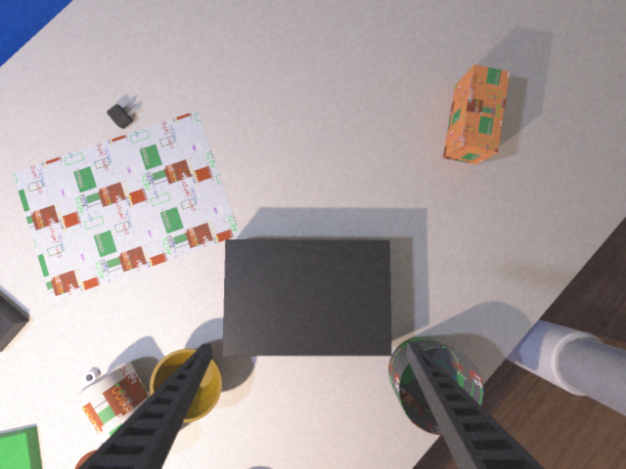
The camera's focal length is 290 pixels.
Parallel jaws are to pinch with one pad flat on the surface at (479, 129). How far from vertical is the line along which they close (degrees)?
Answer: 0°
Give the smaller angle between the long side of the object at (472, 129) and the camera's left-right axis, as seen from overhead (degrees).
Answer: 79°
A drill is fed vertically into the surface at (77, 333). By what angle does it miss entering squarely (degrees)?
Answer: 0°
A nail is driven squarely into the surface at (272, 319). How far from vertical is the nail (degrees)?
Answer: 0°
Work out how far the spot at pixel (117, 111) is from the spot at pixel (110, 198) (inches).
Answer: 5 inches
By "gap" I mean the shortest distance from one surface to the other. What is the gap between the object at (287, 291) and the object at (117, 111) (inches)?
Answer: 10 inches
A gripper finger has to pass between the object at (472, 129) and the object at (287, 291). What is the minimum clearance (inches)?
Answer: 6 inches
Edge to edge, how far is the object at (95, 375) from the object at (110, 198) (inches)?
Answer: 4 inches
